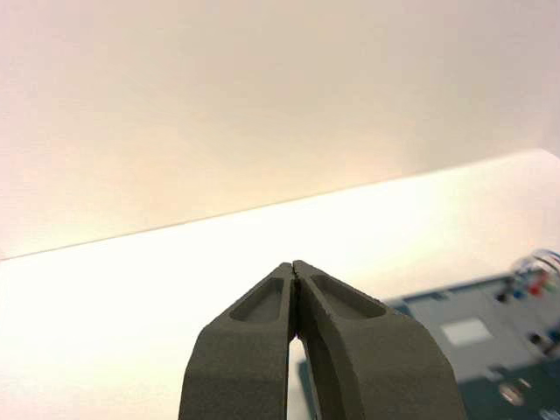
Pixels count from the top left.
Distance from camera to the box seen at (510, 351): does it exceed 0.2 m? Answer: Yes.
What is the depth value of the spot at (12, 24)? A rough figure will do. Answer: Maybe 42 cm.
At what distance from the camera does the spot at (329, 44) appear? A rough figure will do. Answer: Looks like 55 cm.
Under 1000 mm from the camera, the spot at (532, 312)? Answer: Yes.
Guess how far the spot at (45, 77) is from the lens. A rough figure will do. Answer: It's roughly 46 cm from the lens.
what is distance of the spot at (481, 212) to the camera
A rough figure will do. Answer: Maybe 67 cm.
